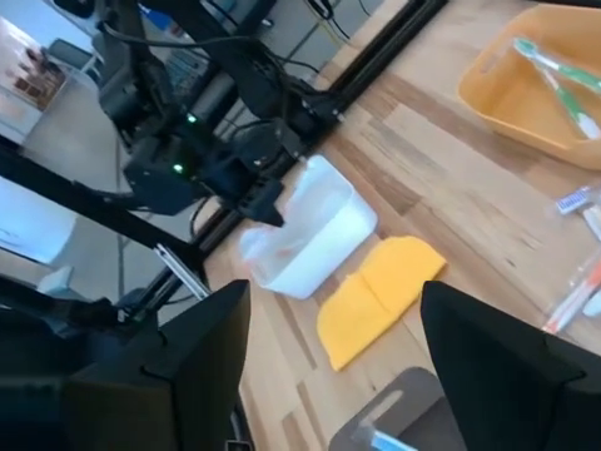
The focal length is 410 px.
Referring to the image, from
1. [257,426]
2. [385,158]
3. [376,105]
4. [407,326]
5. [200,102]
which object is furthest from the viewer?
[200,102]

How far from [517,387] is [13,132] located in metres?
5.326

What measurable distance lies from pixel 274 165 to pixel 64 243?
12.760 ft

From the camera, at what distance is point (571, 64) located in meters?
0.486

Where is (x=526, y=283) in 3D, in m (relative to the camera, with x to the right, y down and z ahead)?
(0.239, 0.062, 0.427)

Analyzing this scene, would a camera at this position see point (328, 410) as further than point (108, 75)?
Yes

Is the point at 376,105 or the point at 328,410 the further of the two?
the point at 376,105

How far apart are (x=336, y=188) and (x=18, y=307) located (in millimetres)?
646

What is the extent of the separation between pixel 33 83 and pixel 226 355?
5.186 metres

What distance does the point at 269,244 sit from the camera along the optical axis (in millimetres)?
678

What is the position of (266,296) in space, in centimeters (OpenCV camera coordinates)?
(-5.8, 11.9, 68.0)

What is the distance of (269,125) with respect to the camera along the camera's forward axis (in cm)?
53.0

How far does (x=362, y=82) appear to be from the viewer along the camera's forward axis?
0.763 metres

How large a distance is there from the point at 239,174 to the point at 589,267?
389mm

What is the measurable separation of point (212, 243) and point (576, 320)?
2.122 ft

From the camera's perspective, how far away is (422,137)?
2.027 ft

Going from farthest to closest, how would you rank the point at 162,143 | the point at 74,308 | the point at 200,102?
the point at 200,102 → the point at 74,308 → the point at 162,143

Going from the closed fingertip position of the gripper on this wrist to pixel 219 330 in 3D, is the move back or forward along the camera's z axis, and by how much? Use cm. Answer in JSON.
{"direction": "back", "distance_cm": 3.2}

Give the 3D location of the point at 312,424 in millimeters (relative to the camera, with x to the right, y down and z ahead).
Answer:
(15, 254, 515)

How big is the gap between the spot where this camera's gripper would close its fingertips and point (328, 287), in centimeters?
50.0

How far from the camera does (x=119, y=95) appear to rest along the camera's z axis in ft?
1.408

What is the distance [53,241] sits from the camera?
12.790 feet

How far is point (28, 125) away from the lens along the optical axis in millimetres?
4311

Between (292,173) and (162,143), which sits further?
(292,173)

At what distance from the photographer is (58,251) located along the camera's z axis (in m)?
3.959

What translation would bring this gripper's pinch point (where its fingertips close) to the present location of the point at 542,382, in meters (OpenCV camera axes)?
(0.027, 0.005, -0.048)

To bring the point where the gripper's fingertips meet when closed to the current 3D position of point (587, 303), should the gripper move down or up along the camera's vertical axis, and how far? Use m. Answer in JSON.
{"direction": "down", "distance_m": 0.055}
